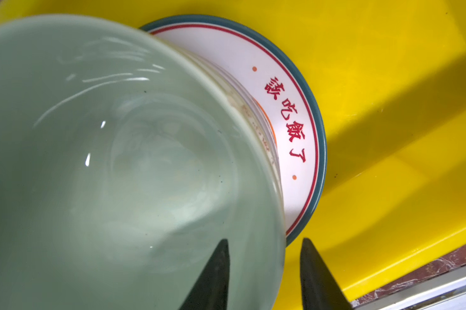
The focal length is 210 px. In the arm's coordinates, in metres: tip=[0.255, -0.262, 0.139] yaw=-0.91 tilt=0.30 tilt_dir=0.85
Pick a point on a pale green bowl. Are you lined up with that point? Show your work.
Pale green bowl: pixel (109, 168)
Spot straight below the gripper: (263, 250)
Offset right in the image ≈ -0.101 m
Offset up in the image ≈ 0.019 m
Image right, in the arm's axes = (cos(yaw), sin(yaw)) = (cos(-0.91), sin(-0.91)) = (0.614, -0.790)
Image up, in the arm's axes = (-sin(yaw), cos(yaw)) = (0.790, 0.614)
Move = offset right × image right + offset up × image up = -0.101 × (0.614, -0.790) + 0.019 × (0.790, 0.614) = (-0.047, 0.091) m
New position = tip + move = (0.255, -0.262) + (-0.047, 0.091) = (0.208, -0.171) m
Length of the move = √((-0.047)² + 0.091²) = 0.102 m
Lined up (within 0.02 m)? 0.102 ≥ 0.02, so no
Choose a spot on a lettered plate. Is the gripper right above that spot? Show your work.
Lettered plate: pixel (292, 122)
Spot straight below the gripper: (263, 250)
Offset right in the image ≈ 0.020 m
Offset up in the image ≈ 0.040 m
Image right, in the arm's axes = (cos(yaw), sin(yaw)) = (cos(-0.91), sin(-0.91)) = (0.614, -0.790)
Image up, in the arm's axes = (-sin(yaw), cos(yaw)) = (0.790, 0.614)
Move = offset right × image right + offset up × image up = 0.020 × (0.614, -0.790) + 0.040 × (0.790, 0.614) = (0.044, 0.009) m
New position = tip + move = (0.255, -0.262) + (0.044, 0.009) = (0.299, -0.253) m
Length of the move = √(0.044² + 0.009²) = 0.045 m
Lined up (within 0.02 m)? 0.045 ≥ 0.02, so no
